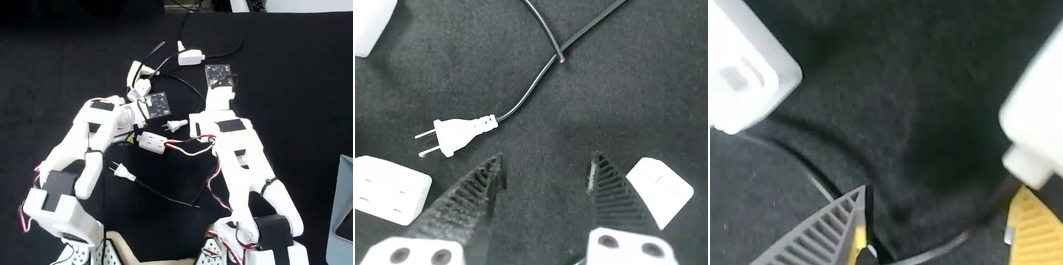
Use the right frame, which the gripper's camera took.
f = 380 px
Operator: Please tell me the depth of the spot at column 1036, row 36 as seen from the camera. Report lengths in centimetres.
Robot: 10.7 centimetres
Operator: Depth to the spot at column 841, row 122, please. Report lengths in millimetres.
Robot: 133 millimetres
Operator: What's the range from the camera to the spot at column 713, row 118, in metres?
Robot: 0.117 metres
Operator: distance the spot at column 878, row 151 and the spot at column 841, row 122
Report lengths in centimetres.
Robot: 1.7 centimetres
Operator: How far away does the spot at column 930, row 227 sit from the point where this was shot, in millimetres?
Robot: 131 millimetres
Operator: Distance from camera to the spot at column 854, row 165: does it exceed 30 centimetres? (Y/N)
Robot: N
